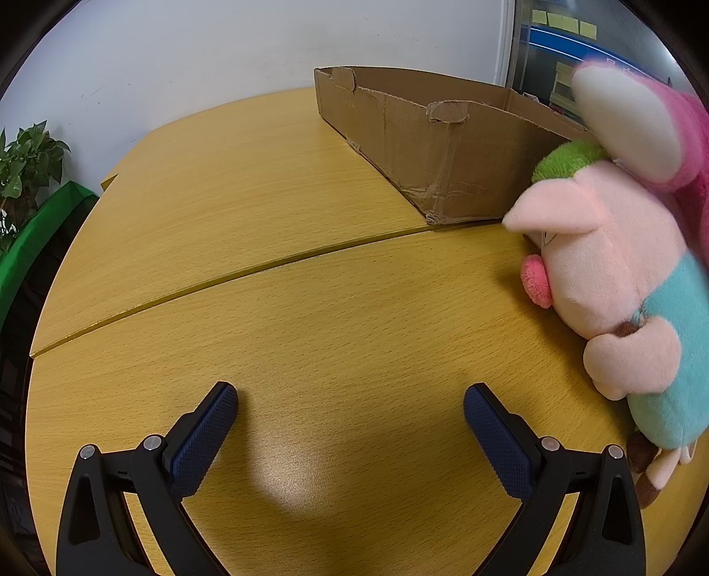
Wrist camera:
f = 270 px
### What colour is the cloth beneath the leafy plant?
Bright green

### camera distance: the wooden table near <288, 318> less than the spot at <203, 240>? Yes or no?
Yes.

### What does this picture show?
A robot gripper is held over a light wooden table with an open cardboard box and some plush toys on its right side, and a leafy plant stands in the background on the left.

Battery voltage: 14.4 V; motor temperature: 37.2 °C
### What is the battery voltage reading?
14.4 V

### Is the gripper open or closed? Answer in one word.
Open

